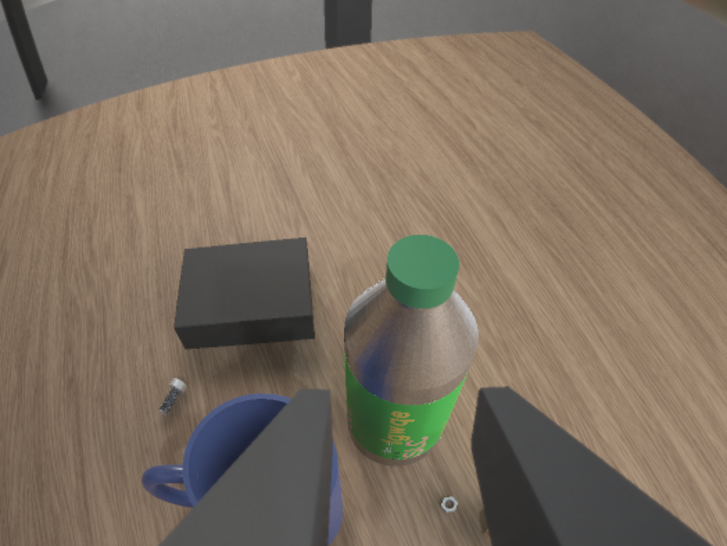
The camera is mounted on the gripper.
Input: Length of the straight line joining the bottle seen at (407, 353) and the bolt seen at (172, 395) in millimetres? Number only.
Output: 200
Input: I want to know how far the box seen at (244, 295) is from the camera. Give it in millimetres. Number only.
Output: 357
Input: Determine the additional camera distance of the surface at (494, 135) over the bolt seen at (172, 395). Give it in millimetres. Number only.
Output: 230
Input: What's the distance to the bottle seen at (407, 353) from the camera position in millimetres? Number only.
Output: 211
